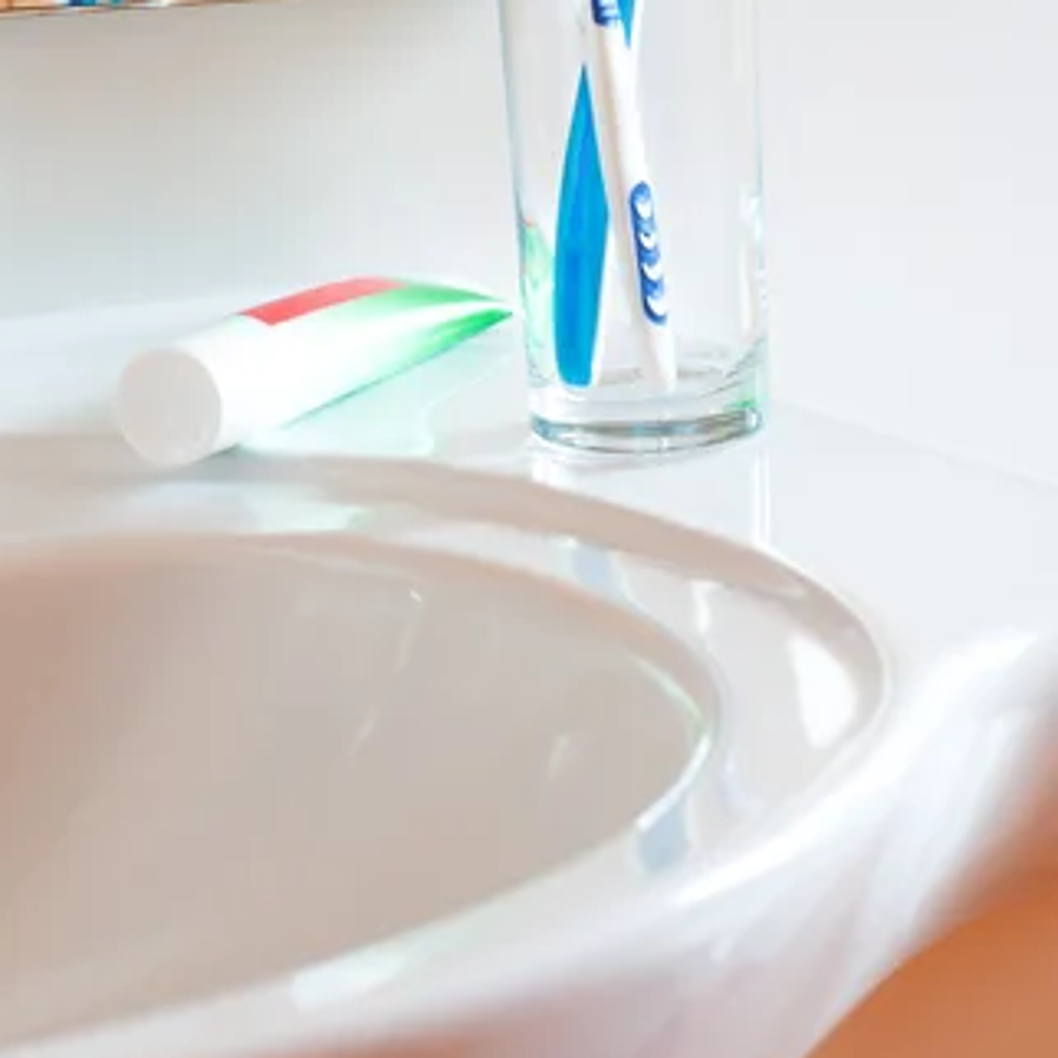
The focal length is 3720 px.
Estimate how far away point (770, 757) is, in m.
0.677
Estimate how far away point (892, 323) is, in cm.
112.5
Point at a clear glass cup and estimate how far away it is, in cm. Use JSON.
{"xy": [668, 100], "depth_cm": 88.4}
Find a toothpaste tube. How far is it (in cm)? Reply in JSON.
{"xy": [287, 363], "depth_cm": 86.0}
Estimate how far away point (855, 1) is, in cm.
110.2
